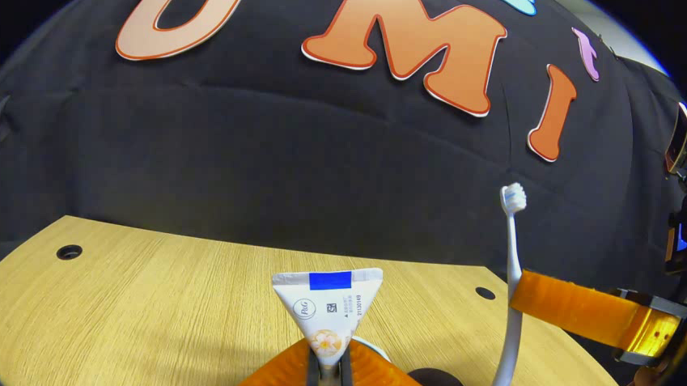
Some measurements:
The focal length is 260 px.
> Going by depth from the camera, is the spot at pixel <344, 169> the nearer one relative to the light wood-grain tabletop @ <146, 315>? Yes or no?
no
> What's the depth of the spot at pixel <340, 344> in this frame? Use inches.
around 4.1 in
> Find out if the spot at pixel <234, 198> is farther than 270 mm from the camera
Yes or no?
yes
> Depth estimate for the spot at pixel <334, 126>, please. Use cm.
around 46.2 cm
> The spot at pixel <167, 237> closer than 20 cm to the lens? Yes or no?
no
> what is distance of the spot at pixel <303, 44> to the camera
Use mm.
around 386 mm
